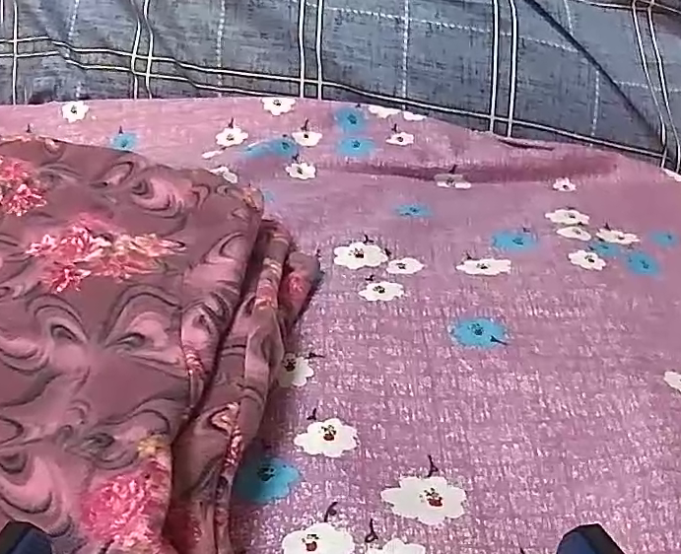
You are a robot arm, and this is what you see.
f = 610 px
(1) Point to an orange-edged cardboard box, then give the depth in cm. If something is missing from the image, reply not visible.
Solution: not visible
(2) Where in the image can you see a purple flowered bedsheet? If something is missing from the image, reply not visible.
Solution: column 583, row 366
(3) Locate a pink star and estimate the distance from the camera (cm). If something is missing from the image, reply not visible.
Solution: not visible
